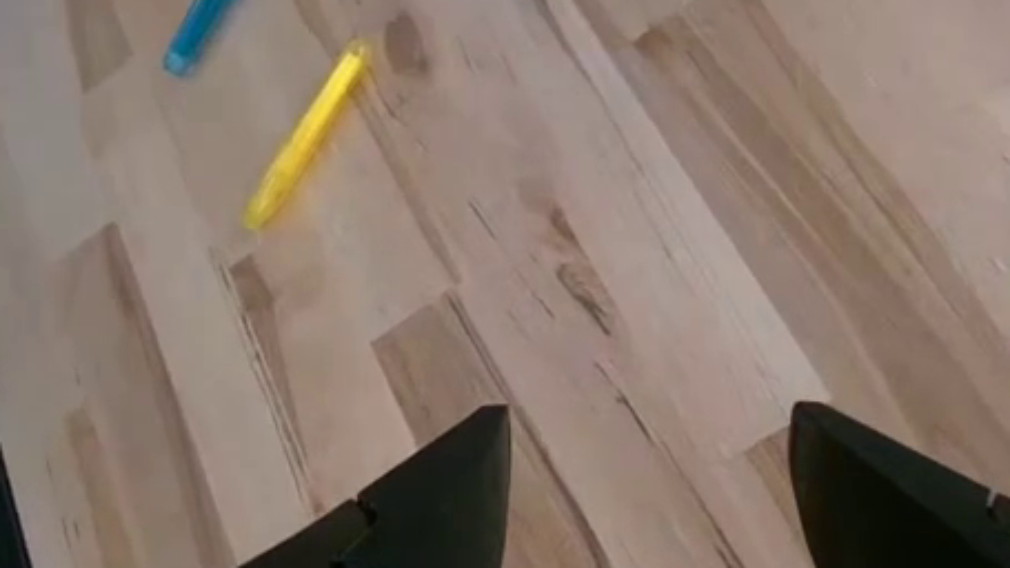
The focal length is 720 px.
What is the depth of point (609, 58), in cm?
26.3
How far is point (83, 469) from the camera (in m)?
0.30
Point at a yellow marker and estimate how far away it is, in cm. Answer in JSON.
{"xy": [294, 160], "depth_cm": 28.8}
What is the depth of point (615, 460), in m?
0.24
